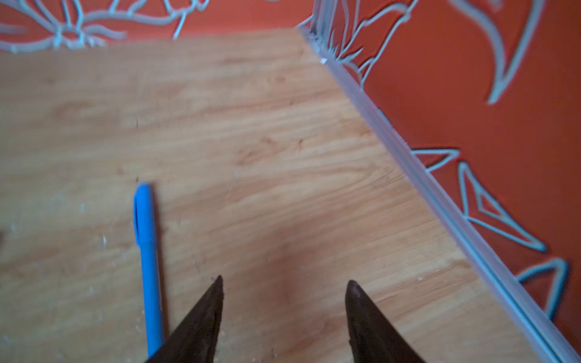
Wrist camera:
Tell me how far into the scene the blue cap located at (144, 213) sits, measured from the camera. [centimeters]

~17.8cm.

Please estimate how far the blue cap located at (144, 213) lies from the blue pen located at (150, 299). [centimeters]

~6.6cm.

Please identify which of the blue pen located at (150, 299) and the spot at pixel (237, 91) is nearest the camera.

The blue pen located at (150, 299).

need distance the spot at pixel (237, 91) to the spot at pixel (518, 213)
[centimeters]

~36.1cm.

